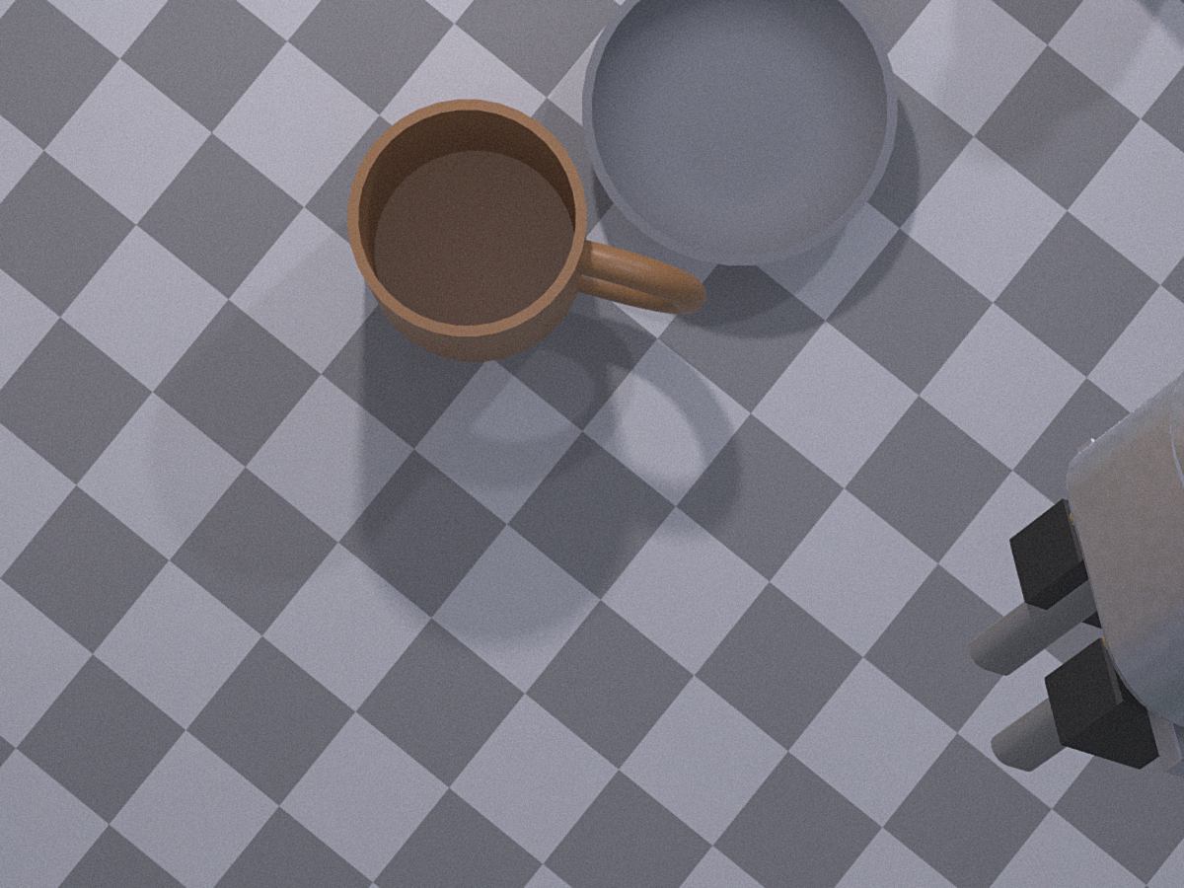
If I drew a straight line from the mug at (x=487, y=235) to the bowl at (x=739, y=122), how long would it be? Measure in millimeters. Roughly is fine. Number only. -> 82
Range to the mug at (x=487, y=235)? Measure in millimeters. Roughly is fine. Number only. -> 962
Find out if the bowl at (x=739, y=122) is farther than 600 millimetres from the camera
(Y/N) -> Y
